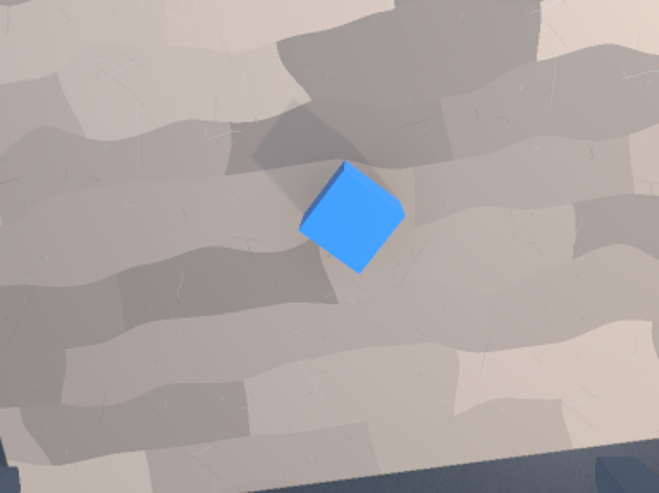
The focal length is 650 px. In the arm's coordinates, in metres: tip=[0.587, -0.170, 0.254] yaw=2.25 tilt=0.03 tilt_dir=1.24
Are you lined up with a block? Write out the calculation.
Block: pixel (351, 217)
Where the gripper would land: (334, 214)
Offset right in the picture ≈ 0.009 m
Offset up in the picture ≈ -0.001 m
Picture right, in the arm's axes = (cos(yaw), sin(yaw)) = (cos(2.25), sin(2.25)) = (-0.628, 0.778)
Picture up, in the arm's axes = (-sin(yaw), cos(yaw)) = (-0.778, -0.628)
Move = offset right × picture right + offset up × picture up = 0.009 × (-0.628, 0.778) + (-0.001) × (-0.778, -0.628) = (-0.005, 0.008) m
Goal = tip + move = (0.587, -0.170) + (-0.005, 0.008) = (0.582, -0.162) m
Length of the move = √((-0.005)² + 0.008²) = 0.009 m
Lined up (within 0.02 m)? 0.009 < 0.02, so yes
